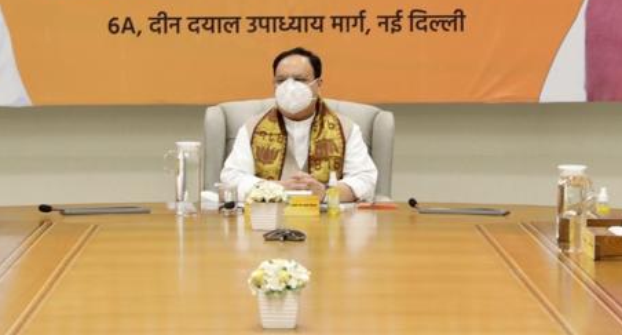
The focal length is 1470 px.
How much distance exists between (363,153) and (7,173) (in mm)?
1998

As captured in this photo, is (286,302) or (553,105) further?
(553,105)

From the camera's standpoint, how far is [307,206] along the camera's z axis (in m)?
4.97

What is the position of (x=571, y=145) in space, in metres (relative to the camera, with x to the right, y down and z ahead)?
(1.23, -0.10, 6.96)

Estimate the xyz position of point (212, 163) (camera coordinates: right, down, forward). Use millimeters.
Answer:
(-392, -17, 5823)

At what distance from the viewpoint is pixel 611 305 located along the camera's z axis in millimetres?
3240

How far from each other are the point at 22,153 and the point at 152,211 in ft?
6.58

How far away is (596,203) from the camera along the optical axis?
15.7ft

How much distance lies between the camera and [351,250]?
407cm

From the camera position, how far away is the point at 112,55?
652cm

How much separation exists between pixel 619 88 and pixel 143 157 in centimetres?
221

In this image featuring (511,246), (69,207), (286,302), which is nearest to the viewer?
(286,302)

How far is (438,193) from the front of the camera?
22.9 feet

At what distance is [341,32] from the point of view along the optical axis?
21.6 ft

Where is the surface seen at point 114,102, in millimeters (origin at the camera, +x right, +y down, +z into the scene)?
(-880, -290, 6549)

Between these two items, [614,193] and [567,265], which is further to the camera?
[614,193]

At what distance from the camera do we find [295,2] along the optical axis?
6.55 m

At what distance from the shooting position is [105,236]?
438 centimetres

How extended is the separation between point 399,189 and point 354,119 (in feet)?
3.51

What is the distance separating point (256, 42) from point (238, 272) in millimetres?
3013

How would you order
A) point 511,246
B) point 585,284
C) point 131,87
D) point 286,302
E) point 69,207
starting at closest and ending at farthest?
1. point 286,302
2. point 585,284
3. point 511,246
4. point 69,207
5. point 131,87

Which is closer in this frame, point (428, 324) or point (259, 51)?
point (428, 324)

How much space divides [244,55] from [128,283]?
3.14 m
